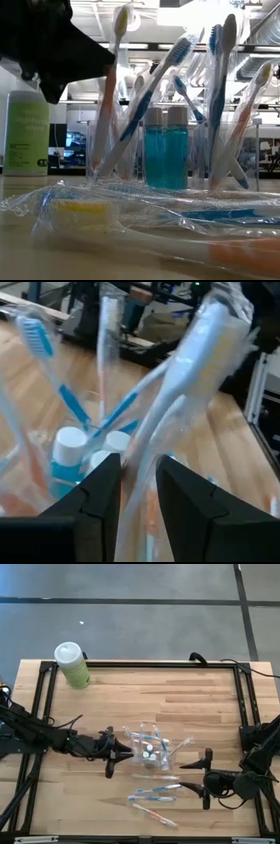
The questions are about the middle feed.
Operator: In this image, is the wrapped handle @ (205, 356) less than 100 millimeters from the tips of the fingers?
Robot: yes
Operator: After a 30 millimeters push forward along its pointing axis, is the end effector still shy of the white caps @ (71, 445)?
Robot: yes
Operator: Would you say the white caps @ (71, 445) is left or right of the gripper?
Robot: left
